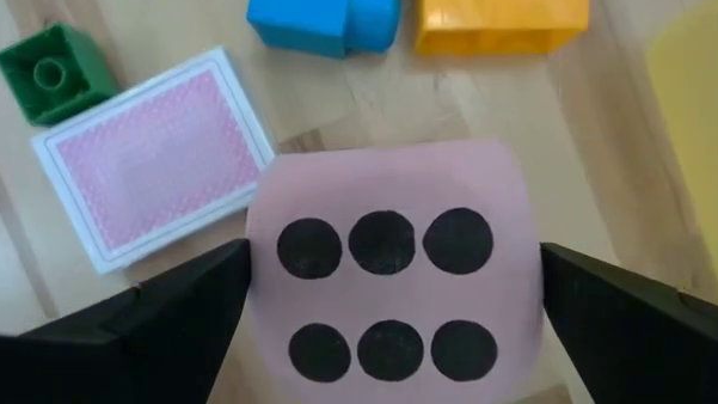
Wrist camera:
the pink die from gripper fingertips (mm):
10
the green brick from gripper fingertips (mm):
160
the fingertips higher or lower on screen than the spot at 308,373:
higher
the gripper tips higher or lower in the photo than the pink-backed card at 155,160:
lower
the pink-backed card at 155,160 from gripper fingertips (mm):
111
